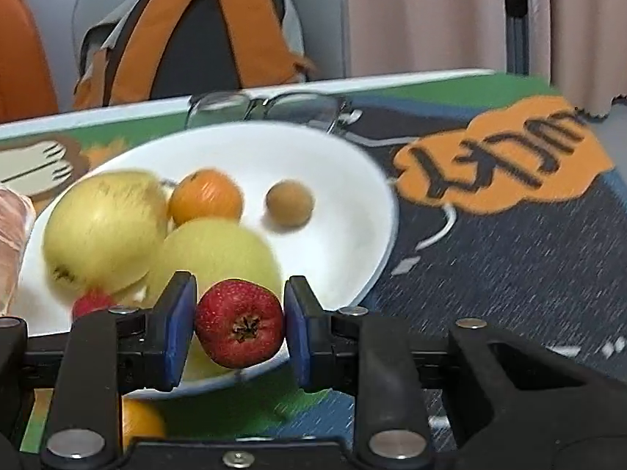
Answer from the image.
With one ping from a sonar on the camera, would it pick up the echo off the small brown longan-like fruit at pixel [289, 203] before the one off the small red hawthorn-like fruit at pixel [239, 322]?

No

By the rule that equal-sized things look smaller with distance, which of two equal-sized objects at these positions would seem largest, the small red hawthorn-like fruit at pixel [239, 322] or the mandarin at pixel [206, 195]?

The small red hawthorn-like fruit

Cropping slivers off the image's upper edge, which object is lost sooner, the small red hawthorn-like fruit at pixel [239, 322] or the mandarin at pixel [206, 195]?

The mandarin

